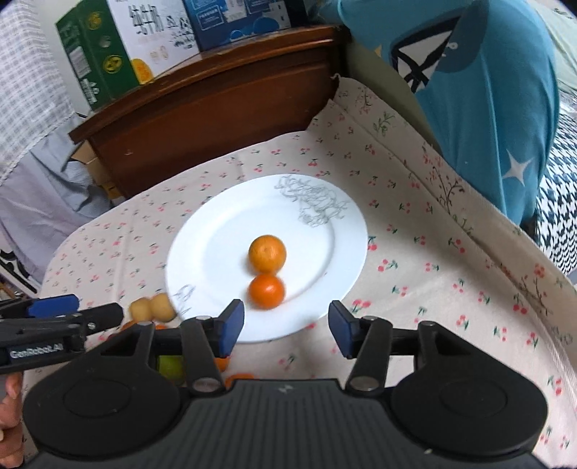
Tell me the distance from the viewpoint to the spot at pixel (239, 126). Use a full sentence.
The spot at pixel (239, 126) lies at roughly 40 centimetres from the camera.
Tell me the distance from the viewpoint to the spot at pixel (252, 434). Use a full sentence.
The spot at pixel (252, 434) lies at roughly 4 centimetres from the camera.
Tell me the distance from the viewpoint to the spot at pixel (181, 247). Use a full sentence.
The spot at pixel (181, 247) lies at roughly 28 centimetres from the camera.
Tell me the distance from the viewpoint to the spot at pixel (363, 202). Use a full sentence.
The spot at pixel (363, 202) lies at roughly 29 centimetres from the camera.
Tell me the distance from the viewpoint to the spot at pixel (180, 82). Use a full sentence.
The spot at pixel (180, 82) lies at roughly 32 centimetres from the camera.
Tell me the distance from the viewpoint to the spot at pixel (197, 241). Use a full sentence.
The spot at pixel (197, 241) lies at roughly 29 centimetres from the camera.
